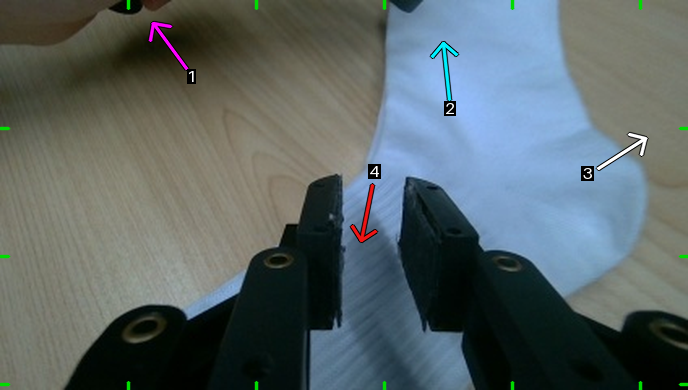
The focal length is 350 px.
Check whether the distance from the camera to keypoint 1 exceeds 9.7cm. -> Yes
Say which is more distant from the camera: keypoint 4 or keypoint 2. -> Keypoint 2
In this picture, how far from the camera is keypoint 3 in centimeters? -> 14.5cm
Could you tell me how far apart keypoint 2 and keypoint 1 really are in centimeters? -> 16.5cm
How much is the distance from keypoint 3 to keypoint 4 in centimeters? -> 12.9cm
